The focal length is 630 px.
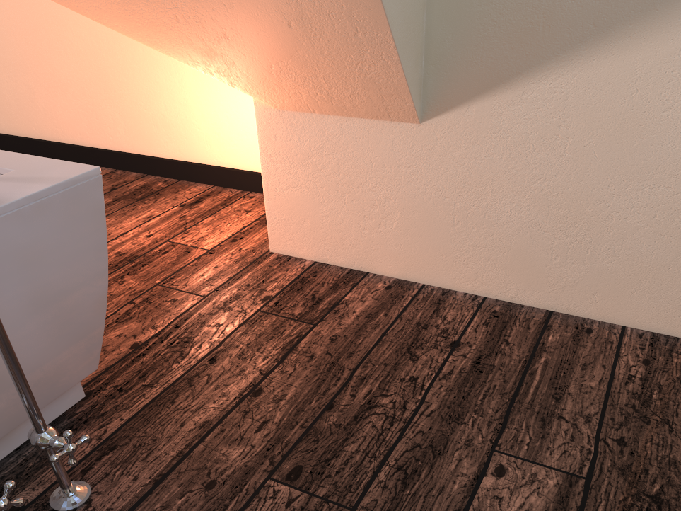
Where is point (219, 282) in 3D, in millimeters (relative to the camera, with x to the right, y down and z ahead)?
(-425, 94, 2201)

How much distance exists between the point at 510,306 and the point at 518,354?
261mm

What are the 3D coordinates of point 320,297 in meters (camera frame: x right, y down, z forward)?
(-0.07, 0.14, 2.09)

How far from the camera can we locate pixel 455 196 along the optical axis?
6.34ft

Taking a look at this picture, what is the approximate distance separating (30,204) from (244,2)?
2.70 ft

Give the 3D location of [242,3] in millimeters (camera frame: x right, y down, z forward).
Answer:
(-254, -654, 1660)

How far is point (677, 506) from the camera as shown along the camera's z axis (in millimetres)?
1298

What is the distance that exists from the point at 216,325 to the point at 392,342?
55cm

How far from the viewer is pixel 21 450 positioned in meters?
1.49

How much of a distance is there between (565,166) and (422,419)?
80 centimetres

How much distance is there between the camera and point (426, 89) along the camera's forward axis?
182cm

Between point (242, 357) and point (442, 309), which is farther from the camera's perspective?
point (442, 309)

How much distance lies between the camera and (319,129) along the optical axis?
205cm

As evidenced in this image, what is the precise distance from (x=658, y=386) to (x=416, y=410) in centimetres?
65

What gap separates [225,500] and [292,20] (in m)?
1.19

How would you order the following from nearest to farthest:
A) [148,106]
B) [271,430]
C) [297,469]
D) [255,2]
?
[297,469]
[271,430]
[255,2]
[148,106]

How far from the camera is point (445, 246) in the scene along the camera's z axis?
2.04 m

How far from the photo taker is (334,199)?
7.04 ft

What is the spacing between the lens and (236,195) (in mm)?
2945

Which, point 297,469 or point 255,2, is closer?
point 297,469

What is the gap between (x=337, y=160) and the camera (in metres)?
2.07

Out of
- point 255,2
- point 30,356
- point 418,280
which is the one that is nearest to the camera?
point 30,356

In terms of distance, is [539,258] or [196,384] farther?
[539,258]
